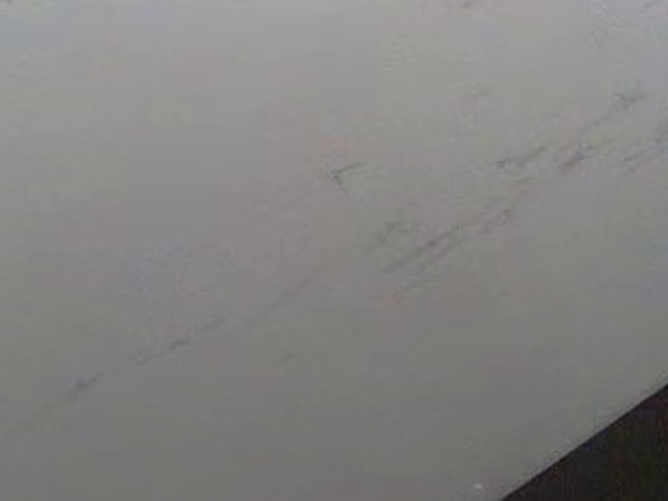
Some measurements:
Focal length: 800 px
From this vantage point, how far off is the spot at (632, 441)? 0.518 m
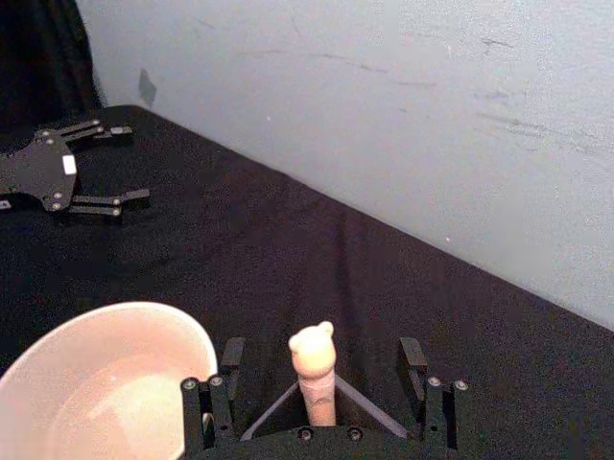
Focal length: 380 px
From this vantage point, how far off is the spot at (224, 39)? 0.525 m
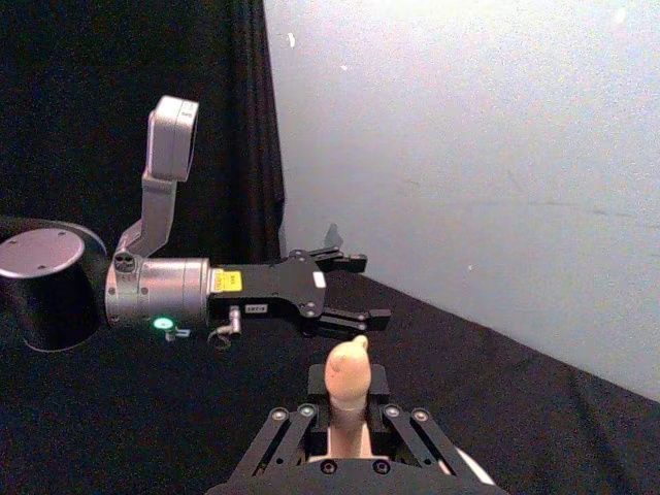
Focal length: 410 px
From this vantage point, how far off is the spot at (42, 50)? 0.735 m
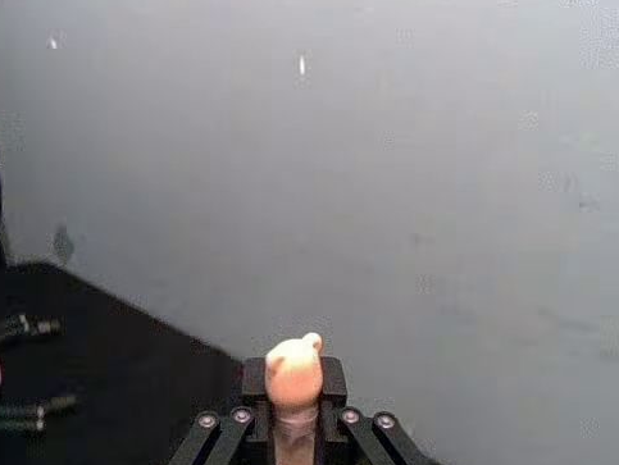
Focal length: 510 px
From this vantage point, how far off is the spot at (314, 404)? 0.146 m
